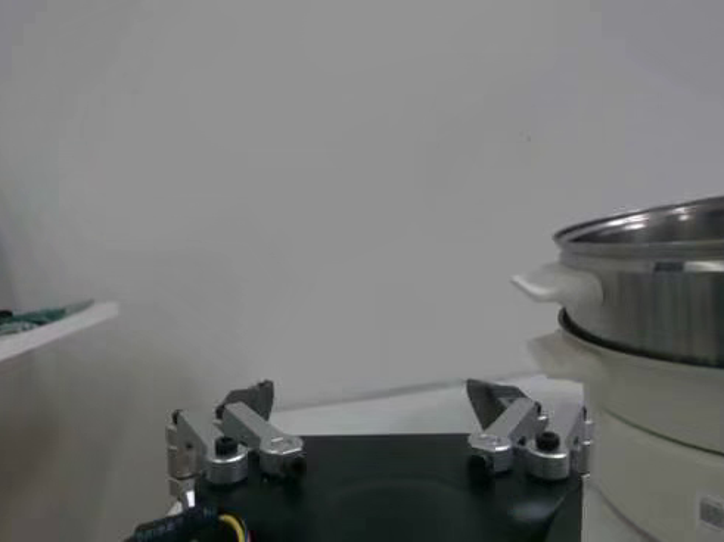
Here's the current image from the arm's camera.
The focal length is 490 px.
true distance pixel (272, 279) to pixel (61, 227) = 333mm
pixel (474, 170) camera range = 664mm
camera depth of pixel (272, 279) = 702mm
